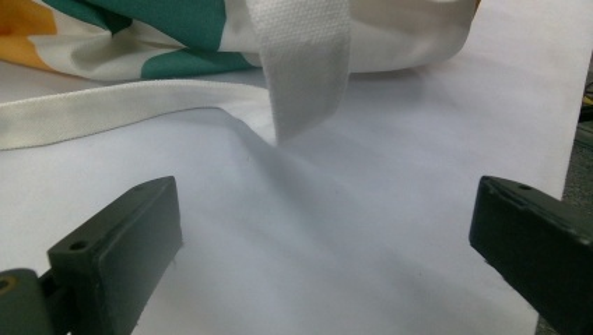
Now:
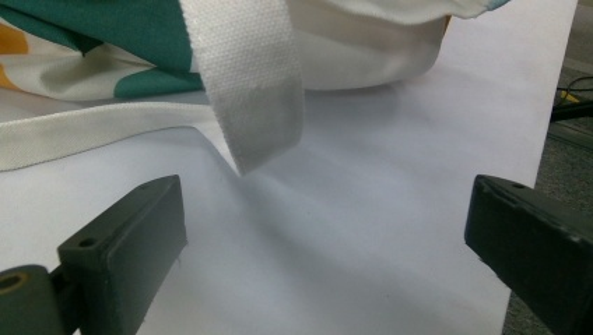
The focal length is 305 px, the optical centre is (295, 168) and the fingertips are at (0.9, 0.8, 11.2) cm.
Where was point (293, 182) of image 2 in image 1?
[319, 161]
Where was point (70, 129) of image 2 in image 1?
[99, 106]
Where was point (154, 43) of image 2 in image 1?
[185, 20]
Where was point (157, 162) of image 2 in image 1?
[183, 141]
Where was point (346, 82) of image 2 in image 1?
[375, 64]
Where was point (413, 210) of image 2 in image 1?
[439, 193]
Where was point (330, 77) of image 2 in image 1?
[360, 58]
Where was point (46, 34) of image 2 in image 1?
[78, 13]
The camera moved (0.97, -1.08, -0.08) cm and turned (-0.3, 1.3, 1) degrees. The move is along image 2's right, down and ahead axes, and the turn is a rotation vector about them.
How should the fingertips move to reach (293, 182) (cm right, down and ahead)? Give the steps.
Same point in image 1: (319, 161)
Lens distortion: small
Corrected for the turn = (319, 161) rotated by (0.3, -1.3, -1) degrees = (312, 159)
Disparity in y = 159 - 182 = -23 px
Pixels from centre = 159 - 168 = -9 px
Depth = (focal length × move down - pixels from centre × move ahead) / disparity = (305 × (-1.08) - (-9) × (-0.08)) / (-23) = (-329.4 - 0.72) / (-23) = -330.12 / (-23) = 14.4 cm
Right of the camera = (x - centre x) × depth / focal length = (293 - 295) × 14.4 / 305 = -0.1 cm
Down from the camera = (y - centre y) × depth / focal length = (182 - 168) × 14.4 / 305 = 0.7 cm
Offset = (right, down, depth) - fingertips = (-0.1, 0.7, 14.4) - (0.9, 0.8, 11.2) = (-1.0, -0.1, 3.2) cm
Between the fingers? no
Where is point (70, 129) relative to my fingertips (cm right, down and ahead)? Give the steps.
Same point in image 1: (99, 106)
Lens distortion: small
Corrected for the turn = (99, 106) rotated by (0.3, -1.3, -1) degrees = (88, 107)
Disparity in y = 107 - 129 = -22 px
Pixels from centre = 107 - 168 = -61 px
Depth = (focal length × move down - pixels from centre × move ahead) / disparity = (305 × (-1.08) - (-61) × (-0.08)) / (-22) = (-329.4 - 4.88) / (-22) = -334.28 / (-22) = 15.2 cm
Right of the camera = (x - centre x) × depth / focal length = (70 - 295) × 15.2 / 305 = -11.2 cm
Down from the camera = (y - centre y) × depth / focal length = (129 - 168) × 15.2 / 305 = -1.9 cm
Offset = (right, down, depth) - fingertips = (-11.2, -1.9, 15.2) - (0.9, 0.8, 11.2) = (-12.1, -2.7, 4.0) cm
Between the fingers? no
